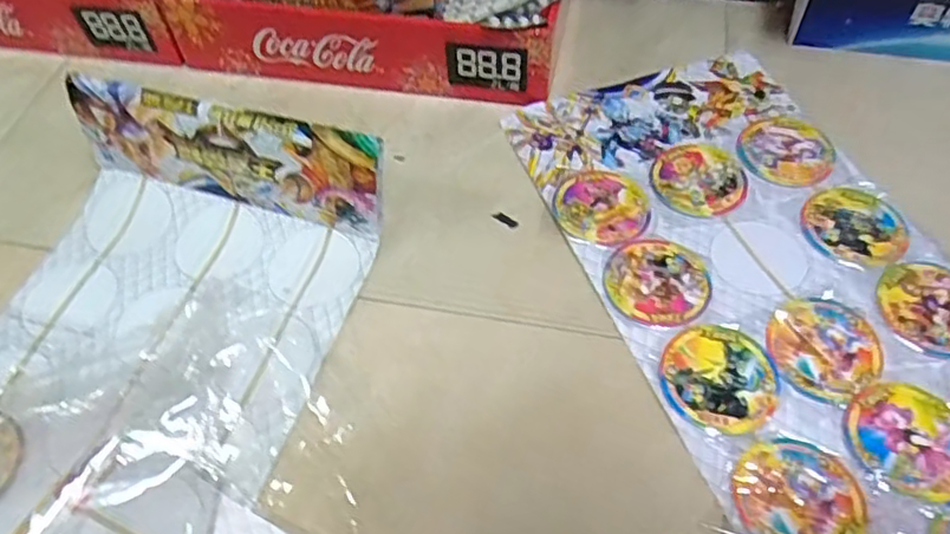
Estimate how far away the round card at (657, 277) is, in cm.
66.1
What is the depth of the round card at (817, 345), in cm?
61.6
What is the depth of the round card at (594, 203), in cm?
71.6
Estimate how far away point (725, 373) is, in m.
0.600
